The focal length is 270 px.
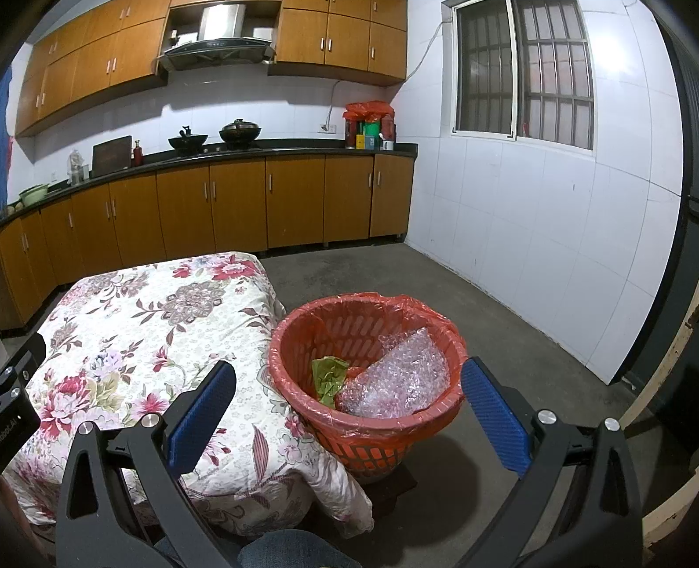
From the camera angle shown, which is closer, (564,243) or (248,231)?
(564,243)

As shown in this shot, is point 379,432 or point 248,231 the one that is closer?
point 379,432

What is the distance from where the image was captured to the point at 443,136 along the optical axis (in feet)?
5.467

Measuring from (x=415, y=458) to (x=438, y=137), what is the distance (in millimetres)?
1959

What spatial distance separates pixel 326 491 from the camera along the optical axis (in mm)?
227

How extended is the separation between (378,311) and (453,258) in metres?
1.521

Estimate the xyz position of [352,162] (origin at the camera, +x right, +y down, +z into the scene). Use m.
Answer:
(0.021, -0.876, 1.830)

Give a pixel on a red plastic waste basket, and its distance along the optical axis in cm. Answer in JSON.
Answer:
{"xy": [372, 442], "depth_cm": 24.6}

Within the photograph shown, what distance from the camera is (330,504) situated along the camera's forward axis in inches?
9.17

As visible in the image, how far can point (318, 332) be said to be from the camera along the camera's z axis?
45.4 centimetres

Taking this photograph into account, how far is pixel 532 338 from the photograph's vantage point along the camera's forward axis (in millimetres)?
1159

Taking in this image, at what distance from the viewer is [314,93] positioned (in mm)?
1944

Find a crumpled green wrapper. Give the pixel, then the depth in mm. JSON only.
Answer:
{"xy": [328, 376], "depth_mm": 444}

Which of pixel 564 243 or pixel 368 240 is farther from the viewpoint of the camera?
pixel 368 240

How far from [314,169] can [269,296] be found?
1.468 meters

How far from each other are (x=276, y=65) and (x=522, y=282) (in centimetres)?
225.8

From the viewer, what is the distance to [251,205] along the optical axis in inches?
66.61

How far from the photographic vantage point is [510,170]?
1.244 m

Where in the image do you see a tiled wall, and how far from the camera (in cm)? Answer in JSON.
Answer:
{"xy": [547, 227], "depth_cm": 109.9}

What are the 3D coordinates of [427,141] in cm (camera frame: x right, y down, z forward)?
(59.7, -109.6, 182.2)
